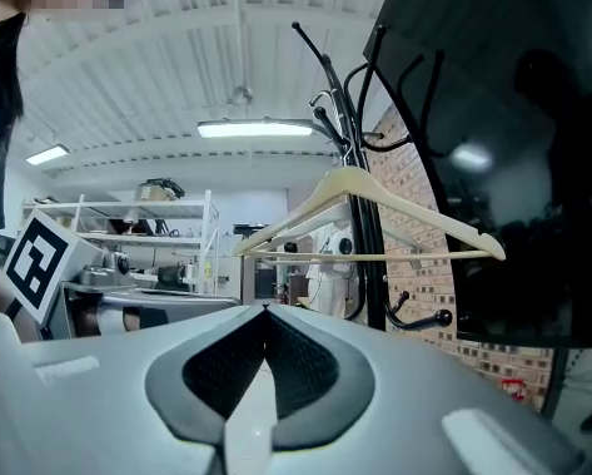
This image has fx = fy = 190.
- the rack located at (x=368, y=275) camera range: 11.9 inches
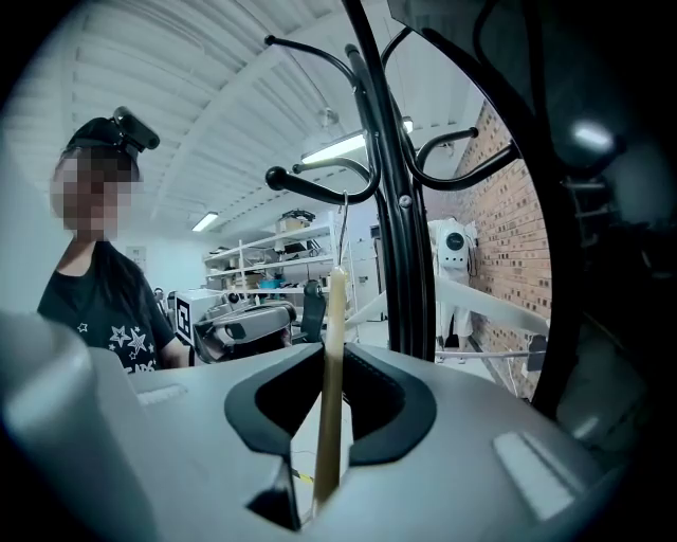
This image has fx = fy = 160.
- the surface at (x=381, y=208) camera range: 6.4 inches
